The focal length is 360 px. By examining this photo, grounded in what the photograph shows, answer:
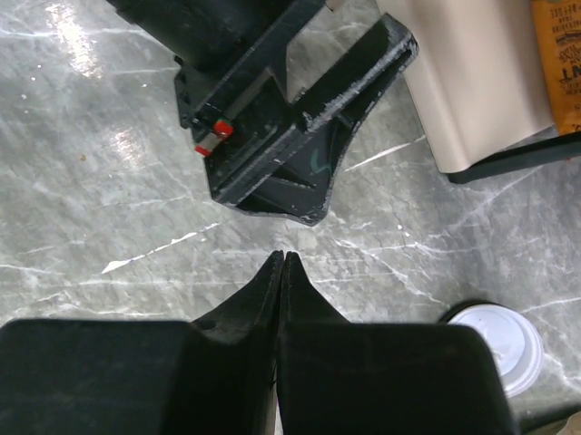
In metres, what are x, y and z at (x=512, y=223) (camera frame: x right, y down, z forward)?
(0.210, 0.008, 0.346)

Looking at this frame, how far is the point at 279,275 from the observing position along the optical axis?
11.4 cm

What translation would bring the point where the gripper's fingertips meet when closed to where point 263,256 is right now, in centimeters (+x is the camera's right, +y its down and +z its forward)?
(-2.5, 1.9, 17.1)

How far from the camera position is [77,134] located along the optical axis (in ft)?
0.923

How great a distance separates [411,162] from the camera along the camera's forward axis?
32.1 centimetres

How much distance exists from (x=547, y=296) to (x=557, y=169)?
13.3 centimetres

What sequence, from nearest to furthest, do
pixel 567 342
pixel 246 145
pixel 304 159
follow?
pixel 246 145 → pixel 304 159 → pixel 567 342

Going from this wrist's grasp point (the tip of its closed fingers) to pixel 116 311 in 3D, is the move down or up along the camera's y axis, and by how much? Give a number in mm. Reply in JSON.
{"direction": "down", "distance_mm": 66}

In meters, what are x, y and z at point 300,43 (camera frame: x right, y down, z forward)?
(0.002, -0.140, 0.289)

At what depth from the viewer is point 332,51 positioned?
294 mm

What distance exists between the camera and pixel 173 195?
0.985ft

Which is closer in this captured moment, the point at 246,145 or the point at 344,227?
the point at 246,145

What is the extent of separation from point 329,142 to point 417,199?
18.7 centimetres

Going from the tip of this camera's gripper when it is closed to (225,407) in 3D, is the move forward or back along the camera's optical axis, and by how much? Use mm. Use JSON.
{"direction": "back", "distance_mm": 99}

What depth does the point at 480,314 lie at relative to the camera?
337mm

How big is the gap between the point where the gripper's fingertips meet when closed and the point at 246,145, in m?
0.051

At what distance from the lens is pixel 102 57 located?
273 millimetres

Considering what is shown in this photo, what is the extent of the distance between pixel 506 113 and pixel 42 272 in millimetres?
412

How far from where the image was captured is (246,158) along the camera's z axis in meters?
0.149

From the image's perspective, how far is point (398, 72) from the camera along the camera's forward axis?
0.436 feet

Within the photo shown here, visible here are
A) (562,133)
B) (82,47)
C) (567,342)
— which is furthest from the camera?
(567,342)

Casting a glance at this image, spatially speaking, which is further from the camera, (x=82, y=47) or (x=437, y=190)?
(x=437, y=190)

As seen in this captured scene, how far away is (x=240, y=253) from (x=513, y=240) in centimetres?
26.6

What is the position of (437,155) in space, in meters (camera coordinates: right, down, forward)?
(0.121, -0.052, 0.308)

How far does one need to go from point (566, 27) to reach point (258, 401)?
320 mm

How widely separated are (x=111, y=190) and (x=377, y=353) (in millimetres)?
308
